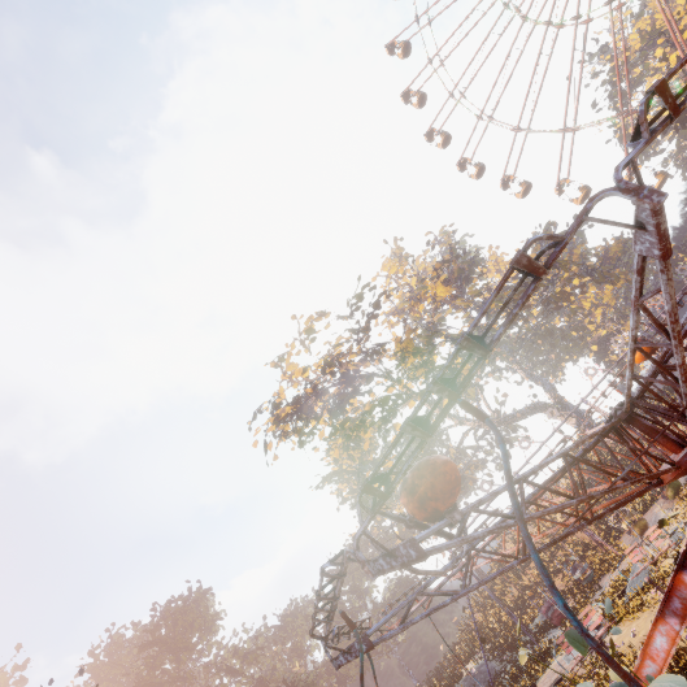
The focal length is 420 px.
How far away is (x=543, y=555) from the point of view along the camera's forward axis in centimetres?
3167

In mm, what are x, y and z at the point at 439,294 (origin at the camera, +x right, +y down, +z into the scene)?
(10406, -5189, 46082)

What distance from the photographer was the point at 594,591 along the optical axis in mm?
19982

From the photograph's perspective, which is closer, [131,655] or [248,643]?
[248,643]

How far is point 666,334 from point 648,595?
42.3 feet

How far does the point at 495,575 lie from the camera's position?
4.72 meters

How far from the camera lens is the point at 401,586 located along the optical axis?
55595 mm

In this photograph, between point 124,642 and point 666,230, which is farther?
point 124,642

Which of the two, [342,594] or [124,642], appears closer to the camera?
[342,594]

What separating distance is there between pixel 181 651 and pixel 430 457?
195ft

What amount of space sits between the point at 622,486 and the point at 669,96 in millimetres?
3747

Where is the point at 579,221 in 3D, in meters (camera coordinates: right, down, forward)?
(1.16, -0.59, 2.12)

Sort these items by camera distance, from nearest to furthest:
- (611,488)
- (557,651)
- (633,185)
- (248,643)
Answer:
(633,185), (611,488), (557,651), (248,643)

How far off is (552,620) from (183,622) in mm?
45440

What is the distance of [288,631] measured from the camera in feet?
186

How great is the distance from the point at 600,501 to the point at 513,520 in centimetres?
3018

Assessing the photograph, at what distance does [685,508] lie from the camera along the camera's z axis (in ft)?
58.2

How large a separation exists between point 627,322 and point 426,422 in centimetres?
6834

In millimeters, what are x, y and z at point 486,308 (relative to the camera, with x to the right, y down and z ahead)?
(756, -177, 2251)

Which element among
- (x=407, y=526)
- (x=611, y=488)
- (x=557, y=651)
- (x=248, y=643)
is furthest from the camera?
(x=248, y=643)

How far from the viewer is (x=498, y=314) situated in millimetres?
2432

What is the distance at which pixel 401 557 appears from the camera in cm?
280

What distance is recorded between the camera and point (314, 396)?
34582 mm
